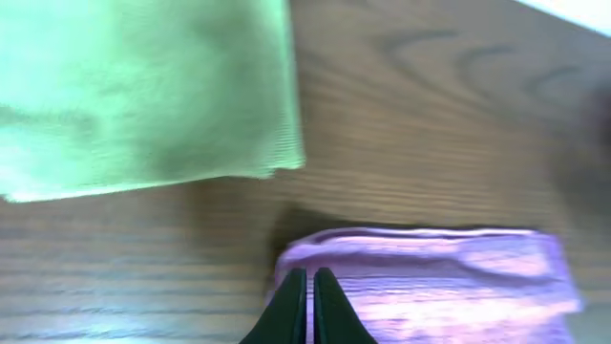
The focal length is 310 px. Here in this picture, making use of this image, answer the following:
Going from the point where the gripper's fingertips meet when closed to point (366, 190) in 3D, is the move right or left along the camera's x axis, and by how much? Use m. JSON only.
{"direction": "right", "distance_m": 0.048}

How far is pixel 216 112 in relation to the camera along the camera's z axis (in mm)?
164

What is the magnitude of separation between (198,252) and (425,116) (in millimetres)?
223

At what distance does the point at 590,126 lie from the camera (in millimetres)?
389

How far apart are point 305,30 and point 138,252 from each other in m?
0.20

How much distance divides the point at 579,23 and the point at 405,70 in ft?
1.04

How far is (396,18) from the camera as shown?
0.28 m

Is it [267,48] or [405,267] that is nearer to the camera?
[267,48]

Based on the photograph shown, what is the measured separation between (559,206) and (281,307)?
1.326ft

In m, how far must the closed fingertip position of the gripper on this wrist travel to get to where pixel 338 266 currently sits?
0.14

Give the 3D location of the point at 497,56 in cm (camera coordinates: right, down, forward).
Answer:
(20.7, -12.6, 33.4)

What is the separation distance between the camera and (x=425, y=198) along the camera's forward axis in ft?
0.90

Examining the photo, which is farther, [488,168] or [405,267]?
[488,168]

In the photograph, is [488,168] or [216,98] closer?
[216,98]

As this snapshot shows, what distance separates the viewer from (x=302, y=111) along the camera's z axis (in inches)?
9.33

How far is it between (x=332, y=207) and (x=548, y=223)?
26.6 cm

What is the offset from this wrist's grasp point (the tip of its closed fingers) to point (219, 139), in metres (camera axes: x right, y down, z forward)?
(-0.046, -0.051, 0.067)

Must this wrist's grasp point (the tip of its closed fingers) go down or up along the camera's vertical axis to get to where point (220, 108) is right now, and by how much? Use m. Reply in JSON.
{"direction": "up", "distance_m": 0.068}

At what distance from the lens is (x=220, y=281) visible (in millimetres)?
201

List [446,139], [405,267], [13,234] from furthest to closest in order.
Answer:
[446,139]
[405,267]
[13,234]

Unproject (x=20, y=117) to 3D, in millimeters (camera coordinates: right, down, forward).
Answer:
(-120, -23, 128)

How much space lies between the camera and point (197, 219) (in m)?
0.20

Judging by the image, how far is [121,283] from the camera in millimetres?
180

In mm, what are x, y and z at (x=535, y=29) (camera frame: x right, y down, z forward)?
(272, -172, 367)

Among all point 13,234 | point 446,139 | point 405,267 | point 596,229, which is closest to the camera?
point 13,234

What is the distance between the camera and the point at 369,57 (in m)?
0.27

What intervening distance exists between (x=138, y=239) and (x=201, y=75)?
10.5 centimetres
